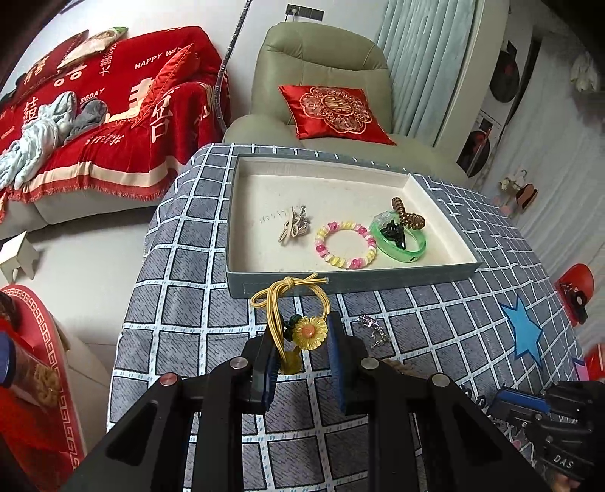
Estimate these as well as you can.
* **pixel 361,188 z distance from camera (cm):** 35.1
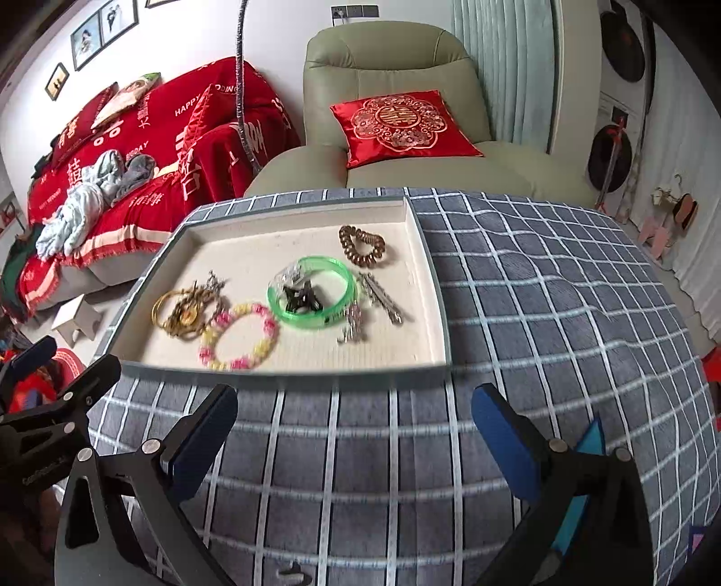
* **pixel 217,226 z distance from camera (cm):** 32.1
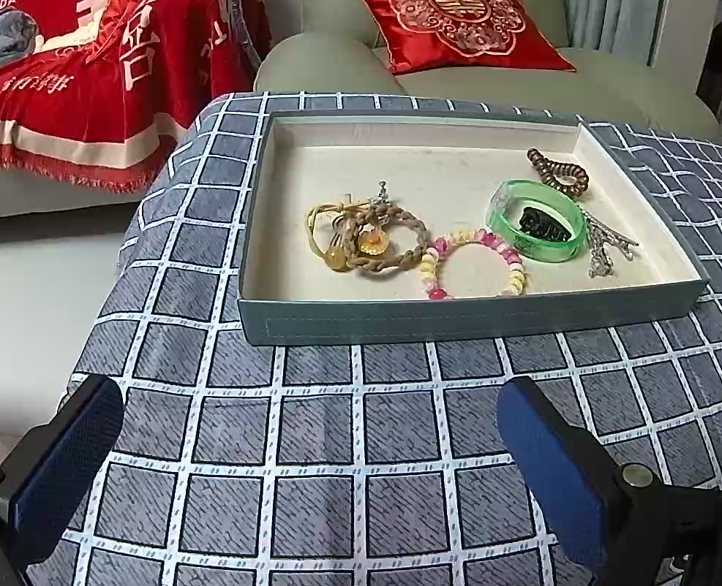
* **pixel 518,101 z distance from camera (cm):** 70.9
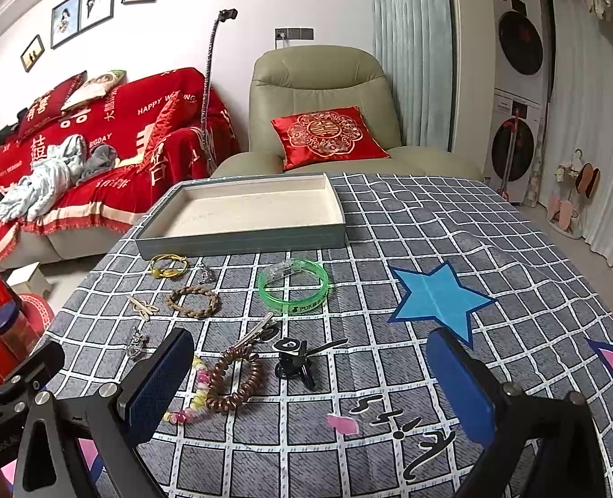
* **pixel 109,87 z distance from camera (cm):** 121.6
